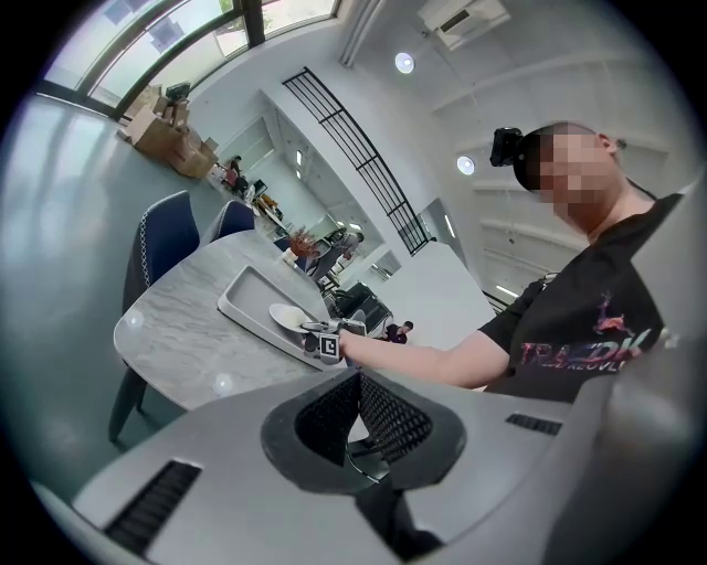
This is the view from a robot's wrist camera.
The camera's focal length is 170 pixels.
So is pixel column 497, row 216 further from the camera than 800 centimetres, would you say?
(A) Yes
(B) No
B

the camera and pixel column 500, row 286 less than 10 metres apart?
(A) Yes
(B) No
A

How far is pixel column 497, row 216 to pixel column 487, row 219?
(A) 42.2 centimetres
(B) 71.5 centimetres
A

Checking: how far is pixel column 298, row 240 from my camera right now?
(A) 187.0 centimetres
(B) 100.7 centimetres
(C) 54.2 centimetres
B

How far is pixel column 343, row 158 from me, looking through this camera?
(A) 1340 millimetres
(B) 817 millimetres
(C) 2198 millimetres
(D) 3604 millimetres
D

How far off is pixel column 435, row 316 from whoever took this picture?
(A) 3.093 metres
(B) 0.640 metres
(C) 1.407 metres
A

